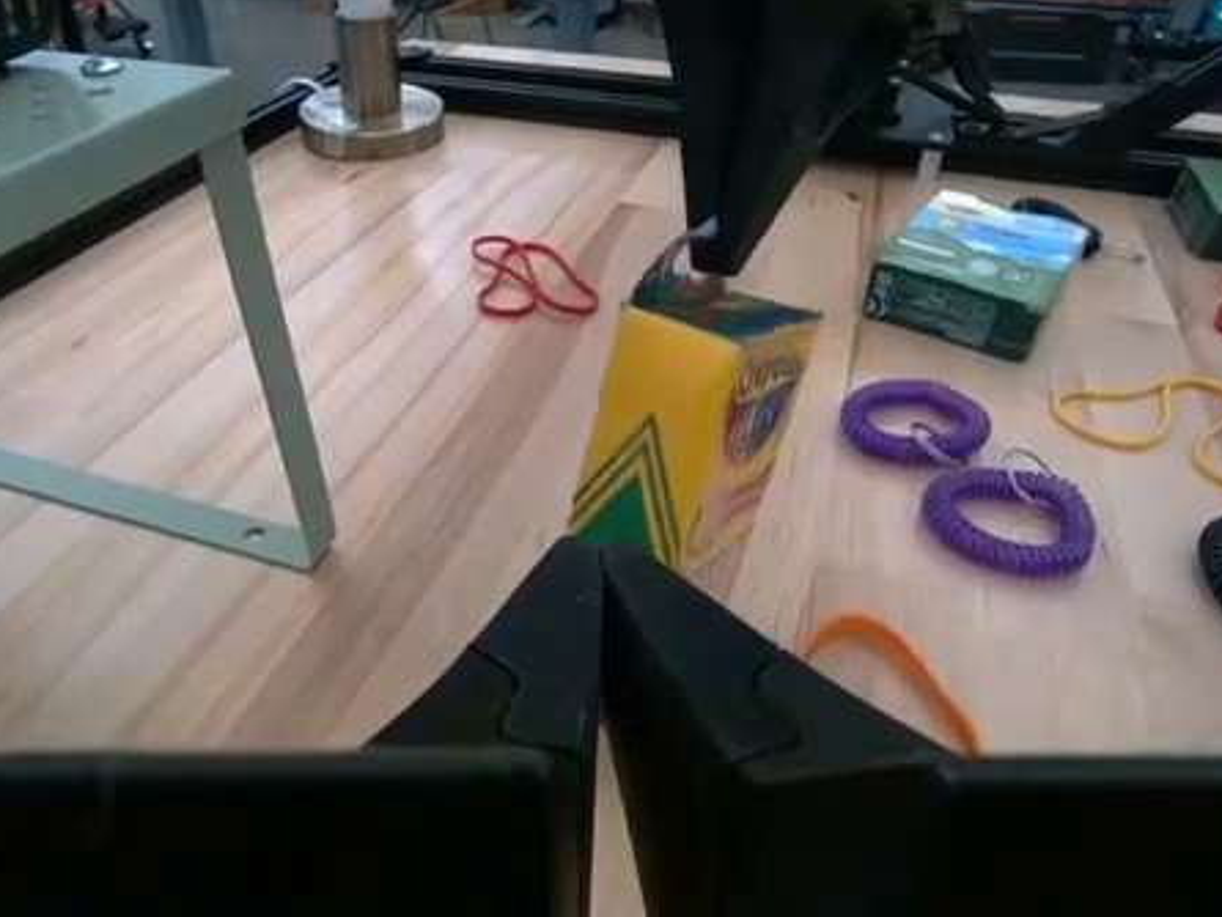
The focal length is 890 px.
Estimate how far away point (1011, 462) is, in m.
0.33
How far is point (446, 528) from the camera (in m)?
0.30
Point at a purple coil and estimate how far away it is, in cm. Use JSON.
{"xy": [978, 481], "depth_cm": 30.7}
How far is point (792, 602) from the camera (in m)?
0.27
